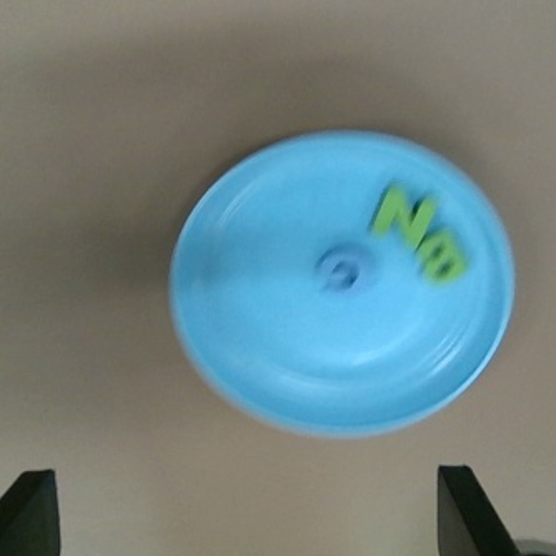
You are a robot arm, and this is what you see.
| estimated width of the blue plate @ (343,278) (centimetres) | 19.6 |
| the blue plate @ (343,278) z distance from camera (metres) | 0.390 |
